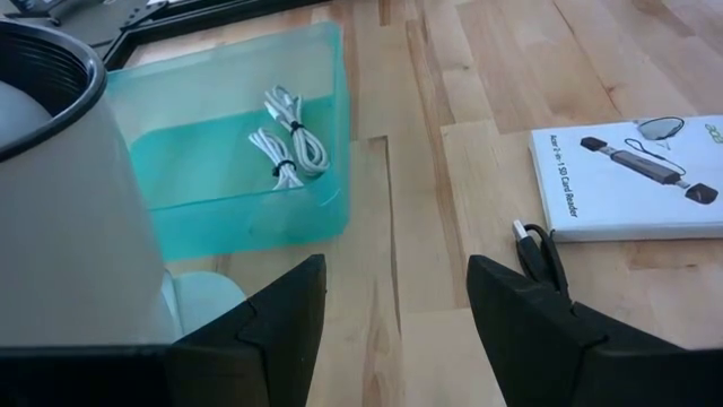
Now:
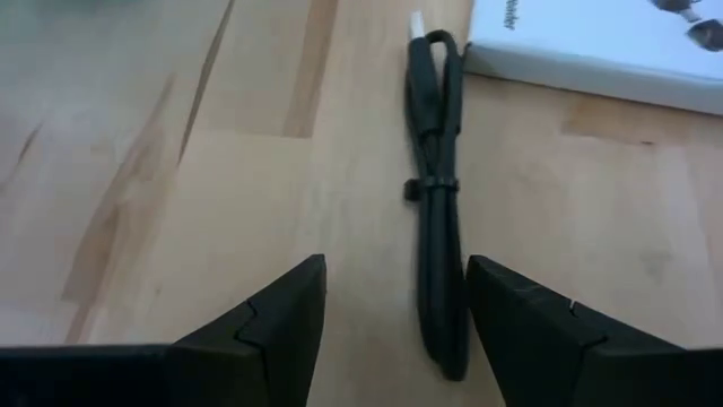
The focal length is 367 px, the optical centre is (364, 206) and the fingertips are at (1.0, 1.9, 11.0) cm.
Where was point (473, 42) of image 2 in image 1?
[555, 229]
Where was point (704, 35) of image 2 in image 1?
[696, 195]
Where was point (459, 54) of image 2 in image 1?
[548, 237]
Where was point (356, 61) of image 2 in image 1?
[483, 251]
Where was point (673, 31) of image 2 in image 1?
[676, 195]
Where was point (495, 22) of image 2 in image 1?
[564, 214]
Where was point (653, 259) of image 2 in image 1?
out of view
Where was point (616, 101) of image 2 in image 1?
[657, 241]
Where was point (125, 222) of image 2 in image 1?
[383, 384]
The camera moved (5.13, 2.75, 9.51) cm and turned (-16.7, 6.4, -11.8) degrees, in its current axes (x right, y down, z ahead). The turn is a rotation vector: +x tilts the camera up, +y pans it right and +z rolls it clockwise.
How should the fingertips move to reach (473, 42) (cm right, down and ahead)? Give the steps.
Match in image 1: (555, 229)
Lens distortion: small
Corrected for the turn = (555, 229) rotated by (16.7, -6.4, 11.8) degrees = (510, 156)
Disparity in y = 156 - 42 = 114 px
Pixels from centre = 156 - 206 = -50 px
Depth = (focal length × move down - pixels from centre × move ahead) / disparity = (367 × 2.75 - (-50) × 9.51) / 114 = (1009.25 - (-475.5)) / 114 = 1484.75 / 114 = 13.0 cm
Right of the camera = (x - centre x) × depth / focal length = (473 - 364) × 13.0 / 367 = 3.9 cm
Down from the camera = (y - centre y) × depth / focal length = (42 - 206) × 13.0 / 367 = -5.8 cm
Offset = (right, down, depth) - fingertips = (3.9, -5.8, 13.0) - (1.0, 1.9, 11.0) = (2.9, -7.7, 2.0) cm
Would the fingertips close on that exact spot? no
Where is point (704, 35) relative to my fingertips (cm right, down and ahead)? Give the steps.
Match in image 1: (696, 195)
Lens distortion: small
Corrected for the turn = (696, 195) rotated by (16.7, -6.4, 11.8) degrees = (641, 152)
Disparity in y = 152 - 35 = 117 px
Pixels from centre = 152 - 206 = -54 px
Depth = (focal length × move down - pixels from centre × move ahead) / disparity = (367 × 2.75 - (-54) × 9.51) / 117 = (1009.25 - (-513.54)) / 117 = 1522.79 / 117 = 13.0 cm
Right of the camera ≈ 12.2 cm
Down from the camera ≈ -6.1 cm
Offset = (right, down, depth) - fingertips = (12.2, -6.1, 13.0) - (1.0, 1.9, 11.0) = (11.2, -8.0, 2.0) cm
Would the fingertips close on that exact spot? no
